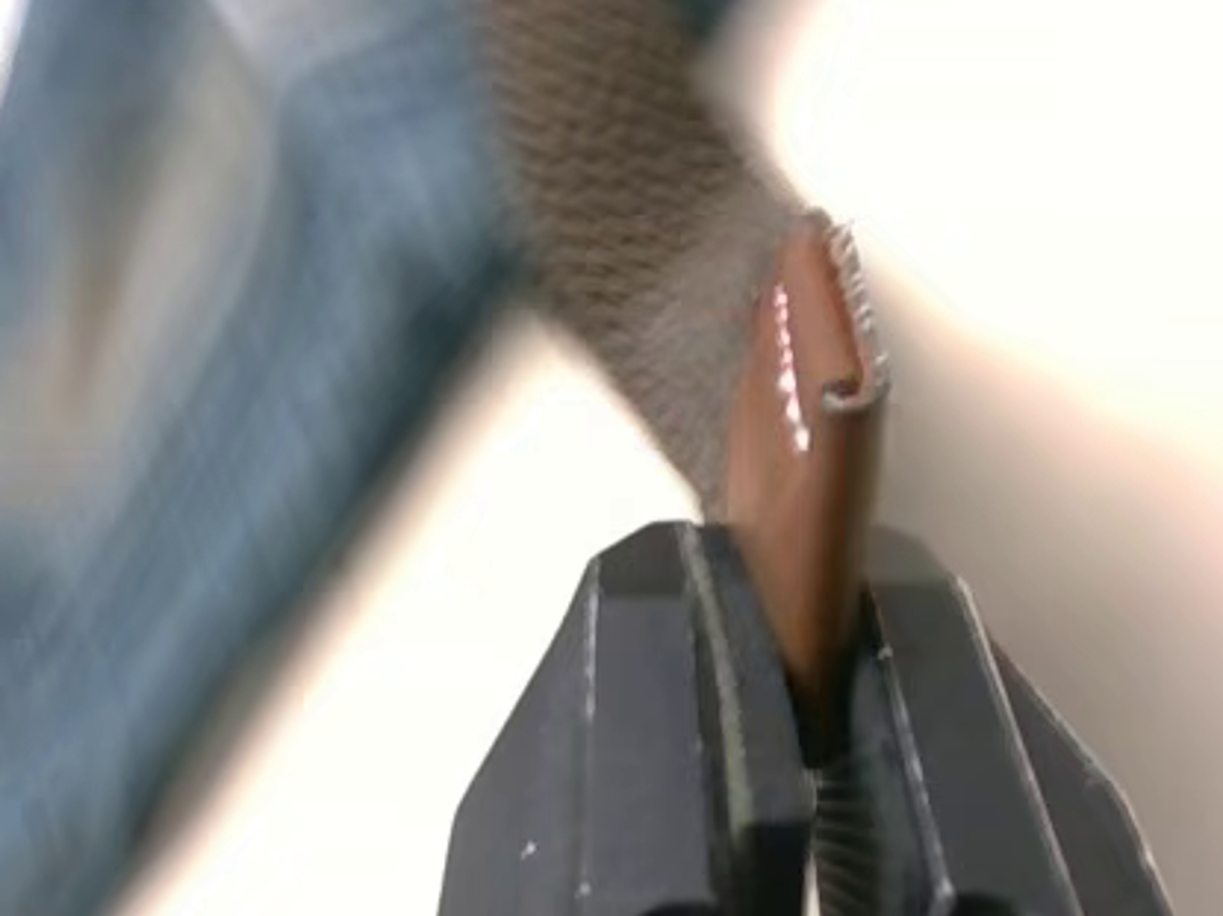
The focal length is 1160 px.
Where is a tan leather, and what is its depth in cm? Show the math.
Position in the image: (794, 472)
Edge pixels: (778, 644), (831, 221)
Apparent span = sqrt((831 - 778)**2 + (644 - 221)**2) = 426 px
Real span ~ 2.6 cm
Depth = focal length * real span / apparent span = 1160 * 2.6 / 426 = 7.1 cm
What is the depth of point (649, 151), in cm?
12.9
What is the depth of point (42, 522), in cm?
29.4
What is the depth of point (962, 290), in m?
0.124
